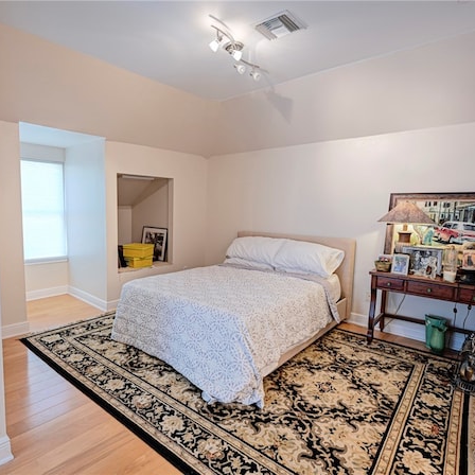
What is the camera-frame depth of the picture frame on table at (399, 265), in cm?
303.7
